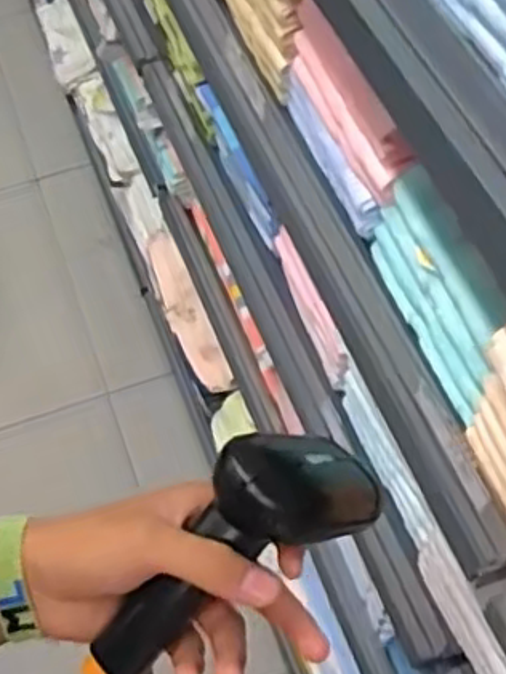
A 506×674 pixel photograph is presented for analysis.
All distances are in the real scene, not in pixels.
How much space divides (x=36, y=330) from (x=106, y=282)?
21.9 centimetres

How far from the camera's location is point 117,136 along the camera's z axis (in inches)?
73.19

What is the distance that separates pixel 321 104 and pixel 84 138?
1325 mm

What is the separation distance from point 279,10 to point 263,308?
458 mm

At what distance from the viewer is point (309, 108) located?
824 mm

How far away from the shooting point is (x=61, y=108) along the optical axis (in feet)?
6.80

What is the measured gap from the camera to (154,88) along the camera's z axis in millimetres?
1288

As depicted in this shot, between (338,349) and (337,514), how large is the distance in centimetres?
51.9

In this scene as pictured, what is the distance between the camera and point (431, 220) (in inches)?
25.71

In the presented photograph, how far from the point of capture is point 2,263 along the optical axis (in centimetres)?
205.9

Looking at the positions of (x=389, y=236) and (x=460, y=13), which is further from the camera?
(x=389, y=236)

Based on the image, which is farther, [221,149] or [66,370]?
[66,370]

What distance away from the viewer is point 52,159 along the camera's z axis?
2077 millimetres

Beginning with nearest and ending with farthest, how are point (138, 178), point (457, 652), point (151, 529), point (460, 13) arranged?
point (151, 529) → point (460, 13) → point (457, 652) → point (138, 178)

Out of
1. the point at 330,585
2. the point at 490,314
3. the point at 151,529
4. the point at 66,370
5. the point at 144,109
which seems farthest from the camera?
the point at 66,370

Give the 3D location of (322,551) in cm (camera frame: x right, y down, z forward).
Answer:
(8.4, 25.9, 111.8)

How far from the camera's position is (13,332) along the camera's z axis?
6.937 ft

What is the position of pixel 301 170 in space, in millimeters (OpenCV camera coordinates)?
(44, -152, 825)

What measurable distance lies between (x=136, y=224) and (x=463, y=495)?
1200 mm

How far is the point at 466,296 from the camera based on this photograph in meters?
0.63

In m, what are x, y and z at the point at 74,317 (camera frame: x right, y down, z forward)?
(-0.414, -0.045, 2.088)

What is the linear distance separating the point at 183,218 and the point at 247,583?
42.76 inches
